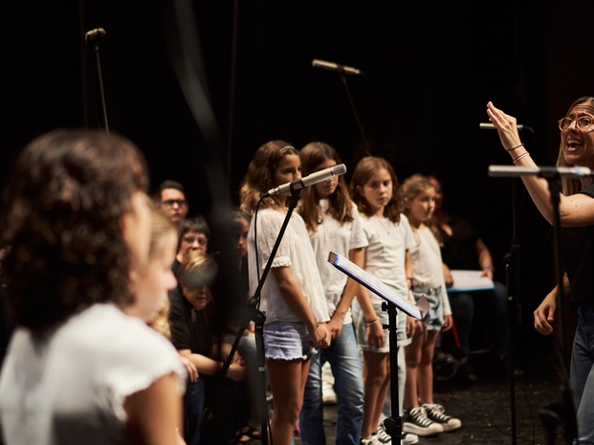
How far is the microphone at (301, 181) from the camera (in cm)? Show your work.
Edge pixels: (263, 196), (345, 166)
Real span across the view ≈ 32.6 cm
Span in the image = √((345 - 263)² + (196 - 166)²) = 87 px
Focal length ≈ 870 px
Depth = focal length · real span / span in the image = 870 · 32.6 / 87 = 326.0 cm
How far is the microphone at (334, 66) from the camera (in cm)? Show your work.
Edge pixels: (311, 62), (363, 73)
Real span across the view ≈ 39.1 cm
Span in the image = √((363 - 311)² + (73 - 62)²) = 53 px
Depth = focal length · real span / span in the image = 870 · 39.1 / 53 = 641.8 cm
